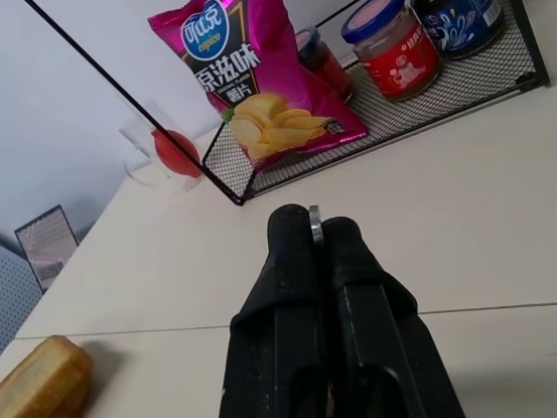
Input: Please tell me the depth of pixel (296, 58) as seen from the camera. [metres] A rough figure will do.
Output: 0.35
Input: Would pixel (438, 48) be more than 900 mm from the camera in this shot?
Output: no
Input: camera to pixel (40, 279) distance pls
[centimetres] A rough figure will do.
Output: 123
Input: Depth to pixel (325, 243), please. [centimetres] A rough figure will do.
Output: 9
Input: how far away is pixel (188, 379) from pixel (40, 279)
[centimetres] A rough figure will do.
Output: 115
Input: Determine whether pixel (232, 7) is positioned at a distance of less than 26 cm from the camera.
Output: no
